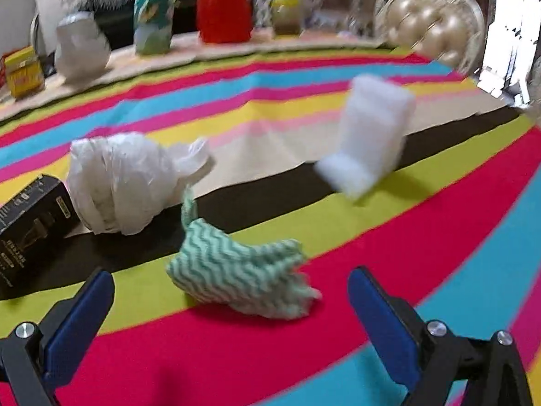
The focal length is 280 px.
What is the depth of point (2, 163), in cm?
28.9
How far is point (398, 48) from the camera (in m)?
0.651
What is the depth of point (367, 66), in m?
0.489
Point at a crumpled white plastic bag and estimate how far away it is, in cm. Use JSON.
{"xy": [127, 182], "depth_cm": 17.1}
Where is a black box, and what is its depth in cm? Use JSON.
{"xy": [25, 229], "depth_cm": 15.9}
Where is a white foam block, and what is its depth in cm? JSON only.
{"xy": [371, 136], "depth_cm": 20.8}
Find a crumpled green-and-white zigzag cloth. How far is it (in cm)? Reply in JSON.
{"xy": [242, 279], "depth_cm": 13.4}
